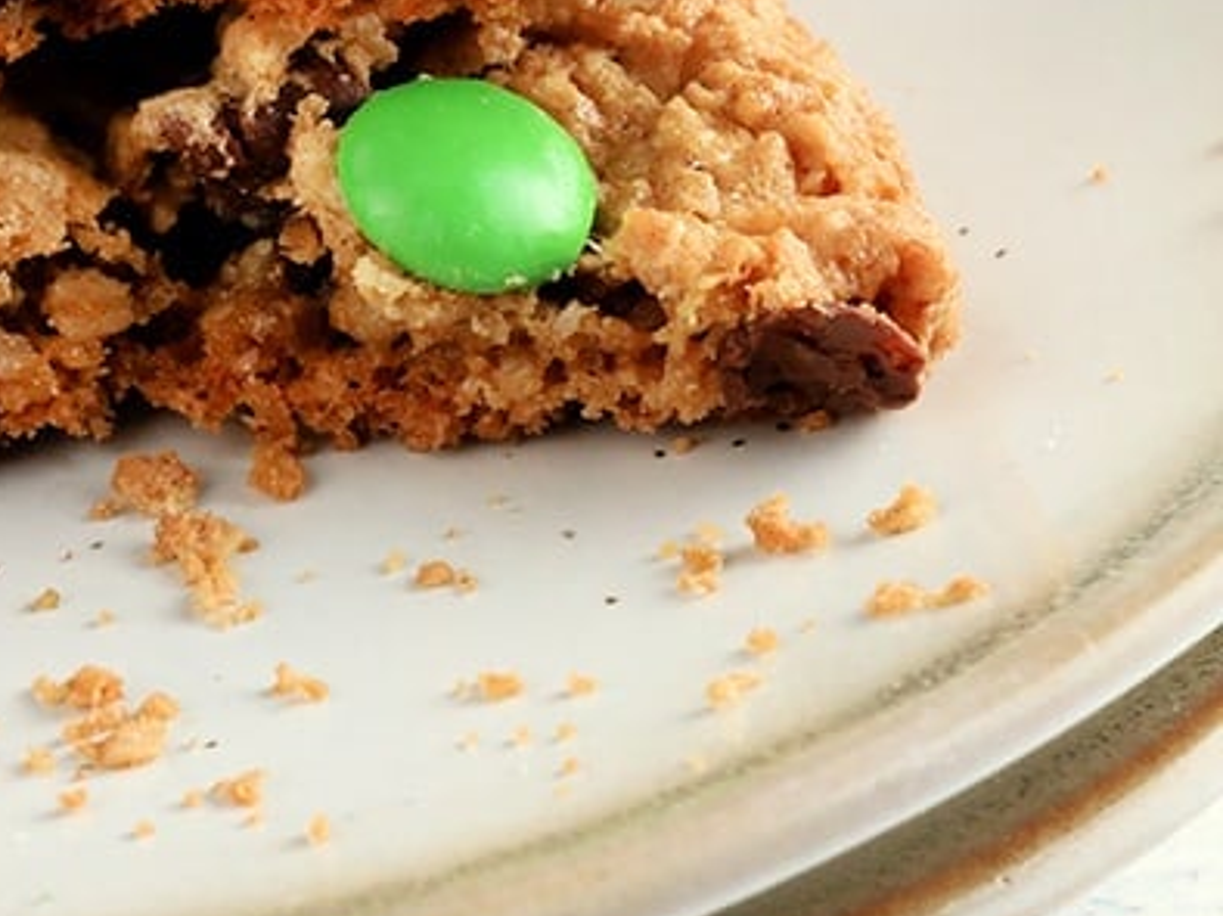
Operator: Quick one: depth of pixel (200, 355)? Tell me briefly.
Robot: Its depth is about 14.4 inches.
Operator: Say how far the green m&m candy at (464, 181) is from pixel (448, 218). Tell me briefly.
Robot: Around 0.1 inches.
Operator: Estimate depth: the green m&m candy at (464, 181). Tell me briefly.
Robot: Estimated at 14.2 inches.
Operator: Camera distance of pixel (417, 470)? Tell me briefly.
Robot: 14.2 inches, roughly.
